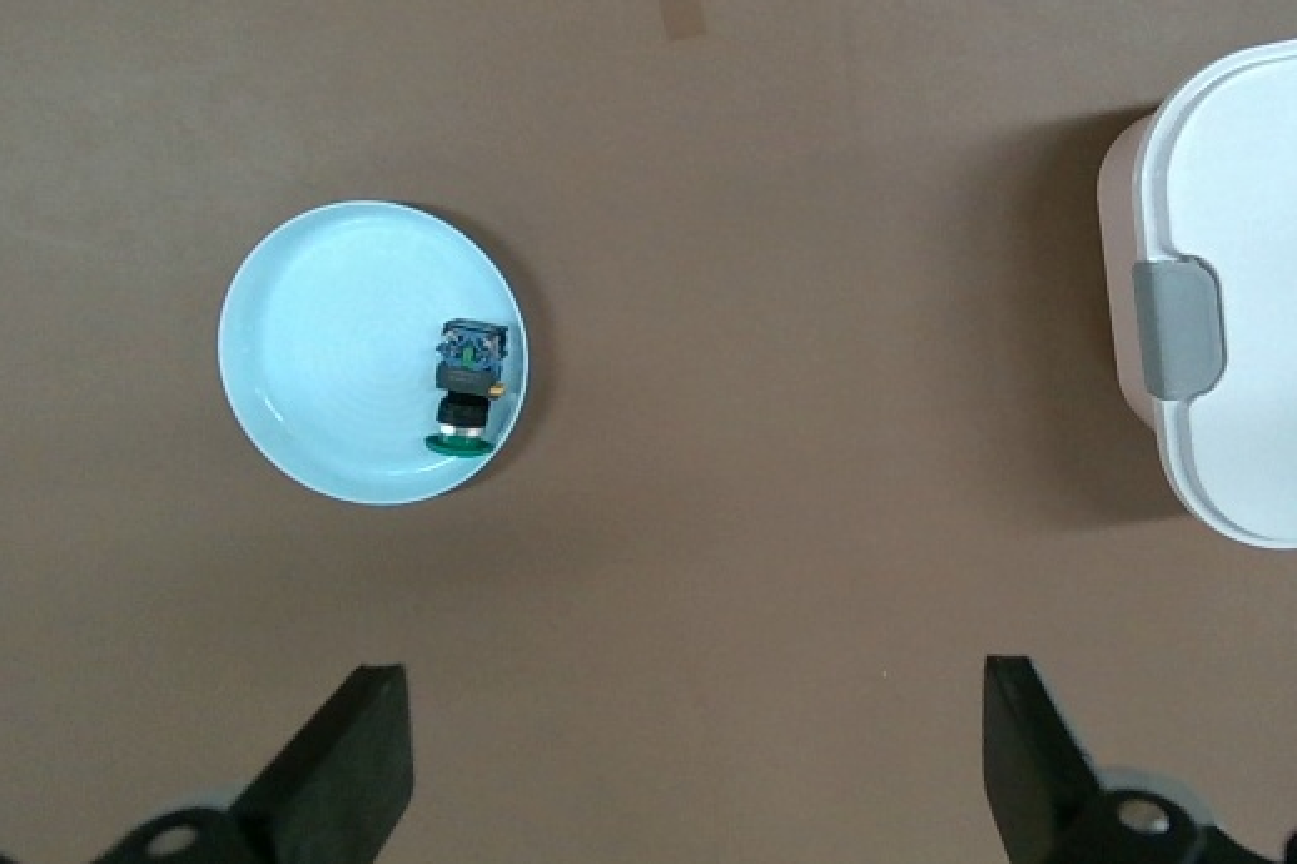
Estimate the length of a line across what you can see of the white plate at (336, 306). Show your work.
Real size ≈ 18.3 cm
Edge pixels: (268, 458), (479, 248)
Apparent size = sqrt((479 - 268)^2 + (458 - 248)^2) = 298 px
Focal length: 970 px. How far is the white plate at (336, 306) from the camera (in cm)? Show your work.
Depth = focal length * real size / apparent size = 970 * 18.3 / 298 = 59.6 cm
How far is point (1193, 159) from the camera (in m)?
0.434
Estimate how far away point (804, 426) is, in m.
0.607
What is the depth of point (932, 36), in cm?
57.5
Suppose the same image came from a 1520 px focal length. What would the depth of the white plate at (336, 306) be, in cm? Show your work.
Depth = focal length * real size / apparent size = 1520 * 18.3 / 298 = 93.3 cm
